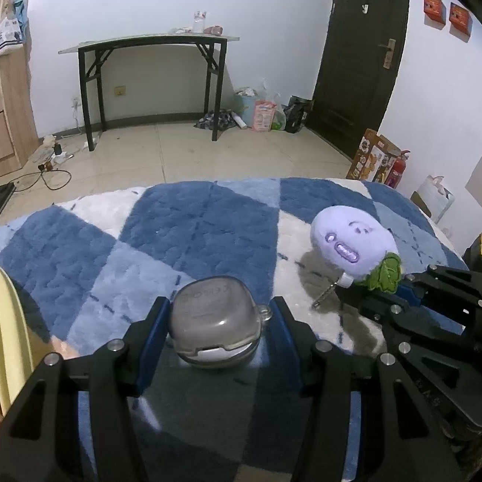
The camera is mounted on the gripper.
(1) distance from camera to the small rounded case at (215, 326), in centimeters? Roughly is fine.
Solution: About 10 centimeters
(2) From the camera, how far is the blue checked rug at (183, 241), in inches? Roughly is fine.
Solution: About 8 inches
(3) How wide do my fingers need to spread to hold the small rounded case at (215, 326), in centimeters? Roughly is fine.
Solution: About 5 centimeters
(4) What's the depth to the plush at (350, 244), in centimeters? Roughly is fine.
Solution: About 13 centimeters
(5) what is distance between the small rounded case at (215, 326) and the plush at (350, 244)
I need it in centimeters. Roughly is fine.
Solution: About 10 centimeters
